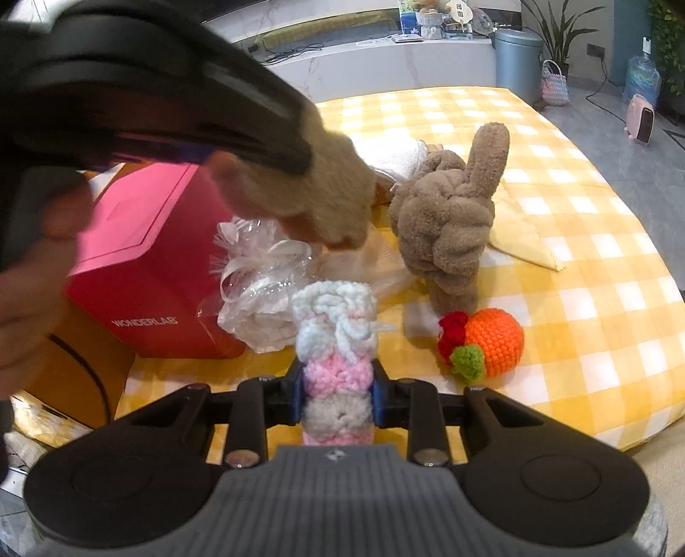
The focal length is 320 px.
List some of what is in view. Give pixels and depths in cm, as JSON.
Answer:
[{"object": "orange crocheted fruit", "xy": [488, 343], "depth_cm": 16.5}, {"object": "brown plush toy", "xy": [446, 223], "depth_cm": 15.2}, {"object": "pink box", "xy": [149, 257], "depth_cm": 14.6}]

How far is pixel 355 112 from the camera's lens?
458 millimetres

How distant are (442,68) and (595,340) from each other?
1.595m

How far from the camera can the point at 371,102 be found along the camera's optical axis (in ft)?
1.554

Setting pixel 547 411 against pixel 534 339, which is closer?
pixel 547 411

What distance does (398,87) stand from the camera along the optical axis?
1402mm

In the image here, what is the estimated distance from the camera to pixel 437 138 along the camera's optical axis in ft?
1.181

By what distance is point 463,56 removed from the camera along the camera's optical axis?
122.2 cm

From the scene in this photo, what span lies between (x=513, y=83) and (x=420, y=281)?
148.9 cm

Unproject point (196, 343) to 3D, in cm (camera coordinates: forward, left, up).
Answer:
(21.4, 10.7, -4.7)

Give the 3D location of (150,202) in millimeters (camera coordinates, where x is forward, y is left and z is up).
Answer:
(176, 123, 49)

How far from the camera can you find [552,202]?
0.848 feet

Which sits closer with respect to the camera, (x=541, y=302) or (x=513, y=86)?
(x=541, y=302)

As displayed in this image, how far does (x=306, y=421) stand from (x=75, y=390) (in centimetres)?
21.4

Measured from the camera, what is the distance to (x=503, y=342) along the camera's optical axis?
0.163 meters

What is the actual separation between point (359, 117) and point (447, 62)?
4.144ft

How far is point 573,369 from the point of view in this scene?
0.166 meters

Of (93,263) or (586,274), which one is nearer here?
(93,263)
